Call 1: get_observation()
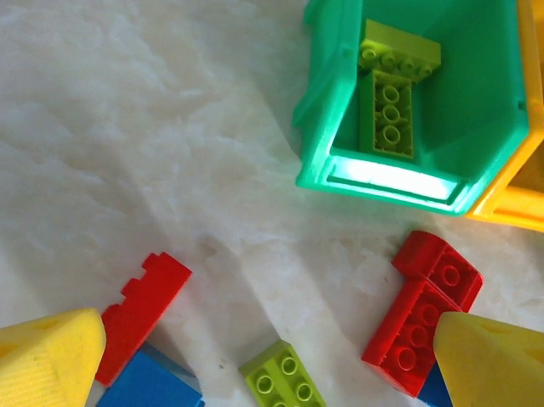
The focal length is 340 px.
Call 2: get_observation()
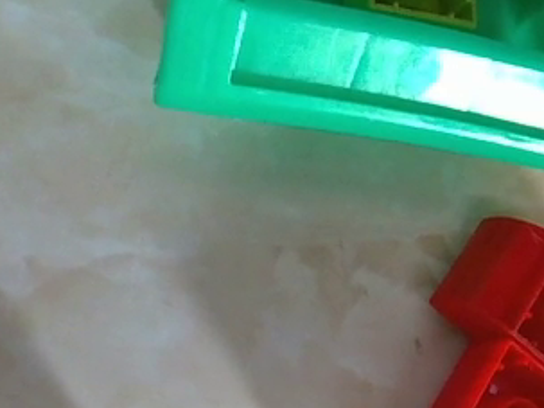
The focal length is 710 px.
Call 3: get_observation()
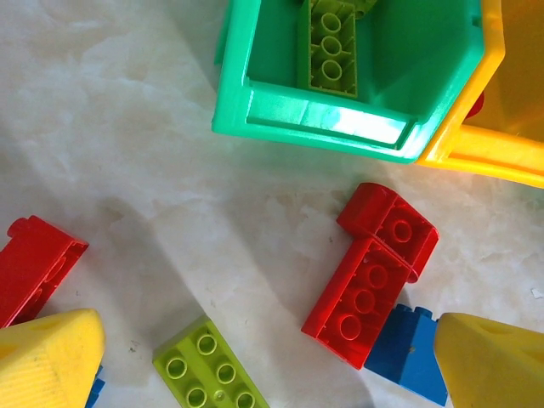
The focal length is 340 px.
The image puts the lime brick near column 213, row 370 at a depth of 15.4 cm.
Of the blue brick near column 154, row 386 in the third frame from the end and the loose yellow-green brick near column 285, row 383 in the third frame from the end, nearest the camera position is the blue brick.
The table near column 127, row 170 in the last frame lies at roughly 17.8 cm from the camera.
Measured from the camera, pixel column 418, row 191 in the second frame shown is 20.8 cm away.
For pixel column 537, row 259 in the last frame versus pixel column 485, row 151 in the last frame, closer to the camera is pixel column 485, row 151 in the last frame.
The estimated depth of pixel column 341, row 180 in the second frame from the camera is 20.1 cm.
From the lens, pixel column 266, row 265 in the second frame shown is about 18.8 cm away.
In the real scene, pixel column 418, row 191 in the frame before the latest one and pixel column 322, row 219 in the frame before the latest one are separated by 3.2 cm, point to point.
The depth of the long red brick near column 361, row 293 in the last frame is 18.5 cm.
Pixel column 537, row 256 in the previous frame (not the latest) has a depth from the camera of 18.8 cm.
